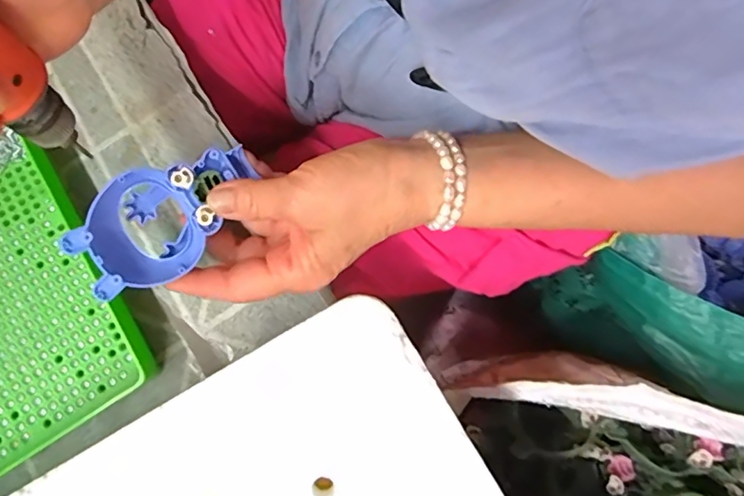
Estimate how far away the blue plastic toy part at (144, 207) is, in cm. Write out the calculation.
Edge pixels: (93, 293), (255, 169)
Physical size ≈ 11.3 cm
Size in the image = sqrt((255 - 93)^2 + (293 - 169)^2) = 204 px
Focal length ≈ 530 px
Distance = focal length * physical size / size in the image = 530 * 11.3 / 204 = 29.4 cm
